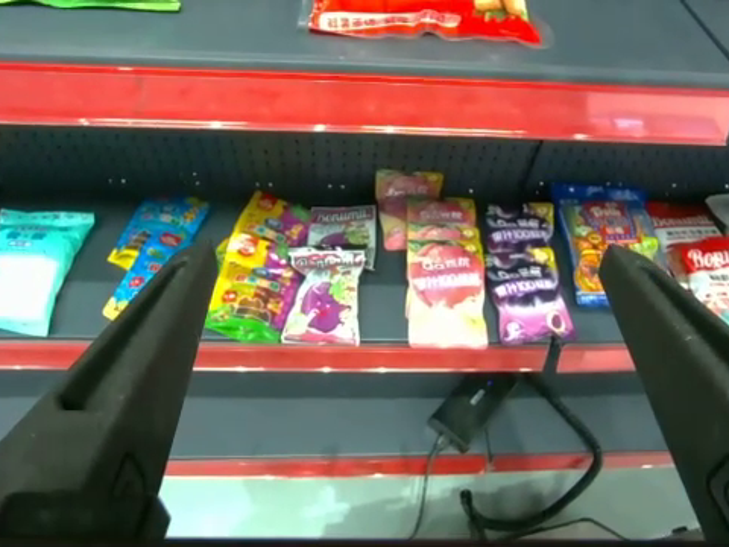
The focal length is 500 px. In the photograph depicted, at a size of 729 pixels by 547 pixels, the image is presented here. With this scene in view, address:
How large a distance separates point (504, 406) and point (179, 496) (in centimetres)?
71.1

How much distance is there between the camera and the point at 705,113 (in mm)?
370

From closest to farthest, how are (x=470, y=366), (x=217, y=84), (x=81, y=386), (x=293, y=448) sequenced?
1. (x=81, y=386)
2. (x=217, y=84)
3. (x=470, y=366)
4. (x=293, y=448)

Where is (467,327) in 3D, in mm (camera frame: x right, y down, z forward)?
(146, 78, 704)

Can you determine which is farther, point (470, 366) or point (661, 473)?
point (661, 473)

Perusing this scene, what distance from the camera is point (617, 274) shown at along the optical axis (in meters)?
0.12

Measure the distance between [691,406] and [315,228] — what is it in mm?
725

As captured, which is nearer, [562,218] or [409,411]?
[562,218]

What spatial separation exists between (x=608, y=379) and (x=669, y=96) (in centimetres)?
89.2

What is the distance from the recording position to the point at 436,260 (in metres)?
0.73

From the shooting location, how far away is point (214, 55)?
13.90 inches

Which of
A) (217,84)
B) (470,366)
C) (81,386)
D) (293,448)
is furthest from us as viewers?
(293,448)

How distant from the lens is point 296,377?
3.482 feet

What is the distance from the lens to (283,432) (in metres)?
1.00

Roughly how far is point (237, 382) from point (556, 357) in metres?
0.65

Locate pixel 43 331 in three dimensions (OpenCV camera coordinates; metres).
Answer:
(-0.437, 0.080, 0.679)

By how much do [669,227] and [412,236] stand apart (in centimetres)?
44.4

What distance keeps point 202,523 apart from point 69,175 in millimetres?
714

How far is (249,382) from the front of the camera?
1.05m

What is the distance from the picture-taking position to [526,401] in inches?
42.14

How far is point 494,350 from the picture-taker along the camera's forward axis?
2.296ft

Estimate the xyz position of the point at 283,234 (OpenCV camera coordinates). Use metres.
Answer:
(-0.127, -0.060, 0.783)
